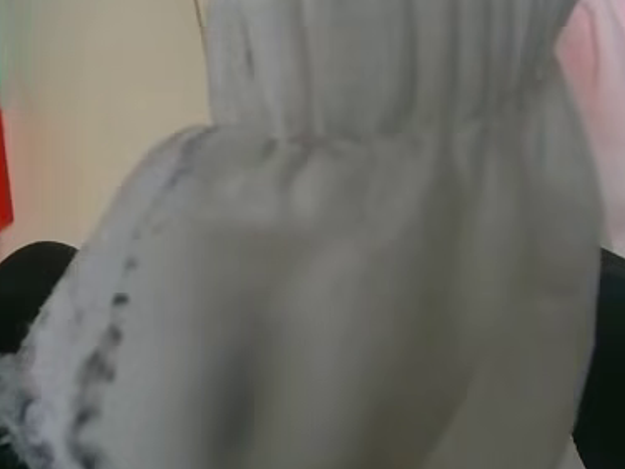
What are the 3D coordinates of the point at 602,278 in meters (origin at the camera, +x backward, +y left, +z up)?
(-0.076, -0.032, -0.005)

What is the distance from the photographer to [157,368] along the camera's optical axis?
0.196 feet

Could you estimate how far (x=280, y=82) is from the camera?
6.5 centimetres

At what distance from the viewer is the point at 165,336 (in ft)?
0.199

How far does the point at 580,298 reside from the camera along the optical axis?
2.98 inches

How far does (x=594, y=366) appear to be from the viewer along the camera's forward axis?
0.256ft

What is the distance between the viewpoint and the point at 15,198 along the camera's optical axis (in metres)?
0.502

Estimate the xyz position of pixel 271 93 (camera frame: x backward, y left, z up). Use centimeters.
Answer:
(-6.5, 0.4, 1.4)

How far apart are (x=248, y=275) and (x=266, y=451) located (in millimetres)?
17

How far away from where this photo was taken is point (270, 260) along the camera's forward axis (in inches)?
2.59

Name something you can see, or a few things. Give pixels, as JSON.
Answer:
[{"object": "raised waistband", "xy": [388, 145]}]

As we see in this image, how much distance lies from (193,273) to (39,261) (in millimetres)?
27

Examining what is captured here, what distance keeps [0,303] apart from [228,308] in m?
0.027

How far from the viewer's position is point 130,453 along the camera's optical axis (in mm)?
57
